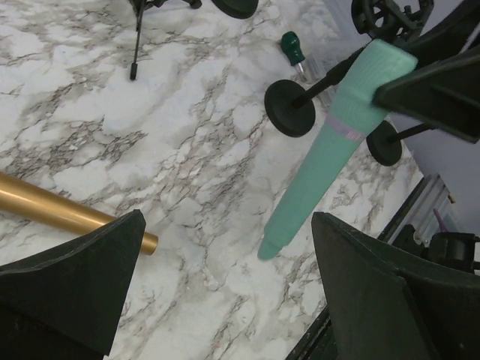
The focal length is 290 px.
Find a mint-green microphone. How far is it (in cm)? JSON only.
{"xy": [352, 118], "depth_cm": 22.1}
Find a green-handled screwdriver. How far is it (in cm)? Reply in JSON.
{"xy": [290, 41], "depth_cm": 55.4}
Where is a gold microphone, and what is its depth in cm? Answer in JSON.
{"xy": [22, 199], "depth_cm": 28.4}
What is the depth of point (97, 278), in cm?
9.9
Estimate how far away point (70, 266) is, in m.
0.083
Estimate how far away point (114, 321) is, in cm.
11.3
